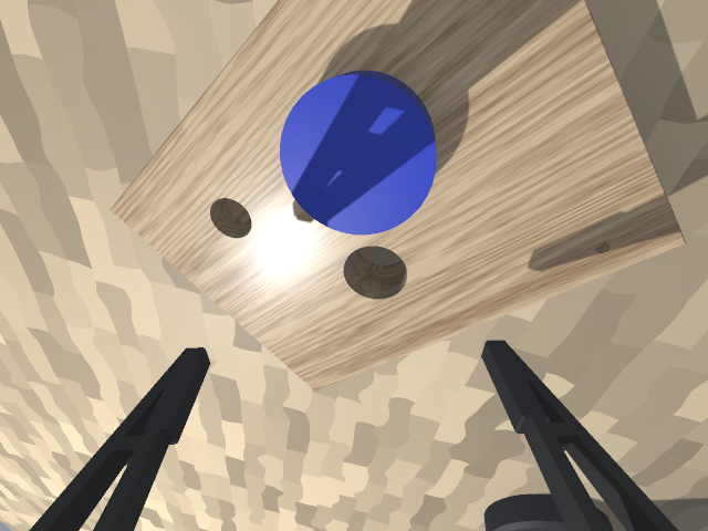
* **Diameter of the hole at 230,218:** 1.7 cm
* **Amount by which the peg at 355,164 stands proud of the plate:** 1.6 cm
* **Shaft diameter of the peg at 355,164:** 4.5 cm
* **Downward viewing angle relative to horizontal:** 55°
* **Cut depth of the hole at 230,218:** 1.4 cm
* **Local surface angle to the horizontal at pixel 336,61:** 0°
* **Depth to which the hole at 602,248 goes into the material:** 0.4 cm
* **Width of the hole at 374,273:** 2.6 cm
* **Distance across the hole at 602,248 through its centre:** 0.4 cm
